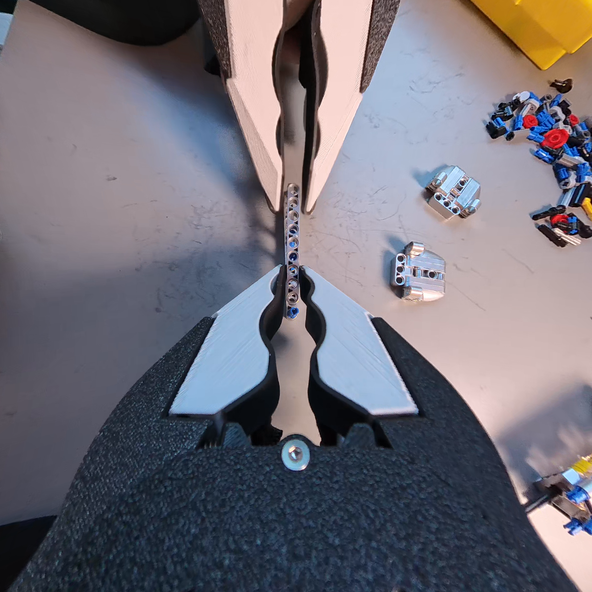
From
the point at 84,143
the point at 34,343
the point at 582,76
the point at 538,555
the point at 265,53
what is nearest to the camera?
the point at 538,555

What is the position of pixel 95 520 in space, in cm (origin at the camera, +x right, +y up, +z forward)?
(-3.7, -4.1, 4.6)

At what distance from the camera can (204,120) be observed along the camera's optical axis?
0.618 feet

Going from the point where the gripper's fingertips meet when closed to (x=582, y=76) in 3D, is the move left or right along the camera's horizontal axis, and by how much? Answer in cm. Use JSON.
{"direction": "right", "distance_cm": 27.4}

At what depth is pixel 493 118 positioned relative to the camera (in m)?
0.215

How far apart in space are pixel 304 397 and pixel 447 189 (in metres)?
0.186

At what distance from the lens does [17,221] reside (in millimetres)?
161

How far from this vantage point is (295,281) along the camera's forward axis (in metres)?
0.144

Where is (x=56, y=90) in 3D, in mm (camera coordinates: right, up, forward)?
(-173, 149, 180)

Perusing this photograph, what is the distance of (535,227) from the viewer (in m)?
0.202

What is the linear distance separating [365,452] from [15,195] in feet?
0.819

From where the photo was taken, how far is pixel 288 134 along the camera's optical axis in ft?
0.636

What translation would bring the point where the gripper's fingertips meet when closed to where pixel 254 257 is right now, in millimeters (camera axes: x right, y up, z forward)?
(-29, 12, 21)

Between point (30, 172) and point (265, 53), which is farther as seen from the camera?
point (30, 172)

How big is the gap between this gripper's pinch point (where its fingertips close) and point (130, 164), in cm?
14.4

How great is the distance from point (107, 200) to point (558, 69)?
412 millimetres

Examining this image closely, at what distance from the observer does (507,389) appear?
176mm

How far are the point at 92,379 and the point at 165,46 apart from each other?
25.3cm

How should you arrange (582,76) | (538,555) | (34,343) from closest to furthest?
1. (538,555)
2. (34,343)
3. (582,76)

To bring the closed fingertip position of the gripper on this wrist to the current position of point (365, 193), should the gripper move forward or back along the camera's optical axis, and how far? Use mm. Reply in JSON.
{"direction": "forward", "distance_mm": 39}

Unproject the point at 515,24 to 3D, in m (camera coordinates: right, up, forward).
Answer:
(0.196, 0.242, 0.221)

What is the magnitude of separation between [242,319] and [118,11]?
0.843 ft

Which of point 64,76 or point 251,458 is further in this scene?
point 64,76

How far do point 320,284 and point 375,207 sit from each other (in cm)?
10.9

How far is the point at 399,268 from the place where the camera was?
17.9 cm

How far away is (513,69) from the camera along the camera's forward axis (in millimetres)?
230

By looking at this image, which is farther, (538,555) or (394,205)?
(394,205)
